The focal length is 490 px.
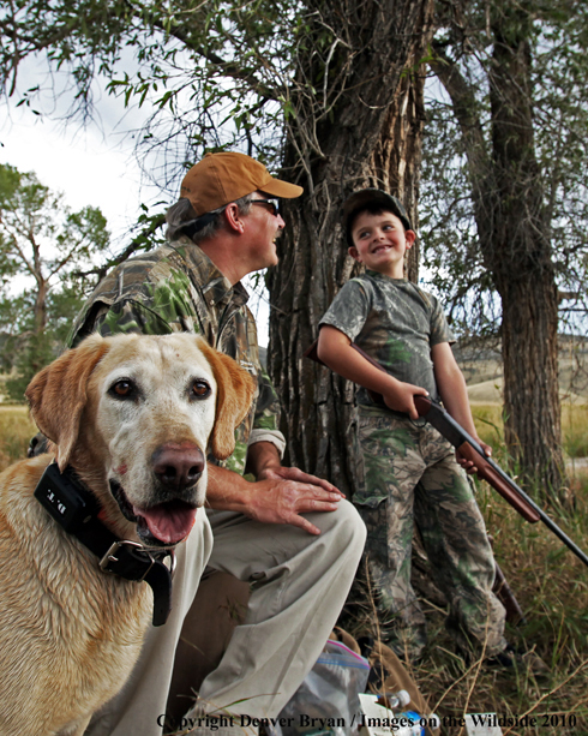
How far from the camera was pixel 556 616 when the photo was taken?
2830mm

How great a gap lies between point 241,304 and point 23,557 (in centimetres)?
158

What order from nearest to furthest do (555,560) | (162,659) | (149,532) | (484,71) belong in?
(149,532), (162,659), (555,560), (484,71)

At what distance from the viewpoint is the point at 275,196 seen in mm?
2766

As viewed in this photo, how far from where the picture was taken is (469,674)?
2.36m

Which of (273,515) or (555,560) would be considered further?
(555,560)

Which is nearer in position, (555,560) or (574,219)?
(555,560)

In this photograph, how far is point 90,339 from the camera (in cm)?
164

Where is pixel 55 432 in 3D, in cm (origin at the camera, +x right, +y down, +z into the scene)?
(-71, 19, 146)

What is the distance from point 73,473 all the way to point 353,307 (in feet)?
5.53

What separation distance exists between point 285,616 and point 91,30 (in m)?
4.58

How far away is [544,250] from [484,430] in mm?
5962

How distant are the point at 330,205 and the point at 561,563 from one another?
2912mm

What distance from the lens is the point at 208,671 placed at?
216cm

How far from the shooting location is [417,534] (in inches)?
122

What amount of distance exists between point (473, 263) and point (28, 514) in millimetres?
6195

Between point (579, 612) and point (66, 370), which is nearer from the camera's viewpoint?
point (66, 370)

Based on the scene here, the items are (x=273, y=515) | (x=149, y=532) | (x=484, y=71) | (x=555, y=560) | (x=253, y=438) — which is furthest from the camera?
(x=484, y=71)

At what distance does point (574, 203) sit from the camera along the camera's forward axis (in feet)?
19.0

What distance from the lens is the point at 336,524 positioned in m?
2.05

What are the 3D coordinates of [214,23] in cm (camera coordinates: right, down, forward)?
(-54, -232, 332)

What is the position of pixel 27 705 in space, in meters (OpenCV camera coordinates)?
(-0.68, 0.86, 1.26)

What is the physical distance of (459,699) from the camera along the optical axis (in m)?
2.22
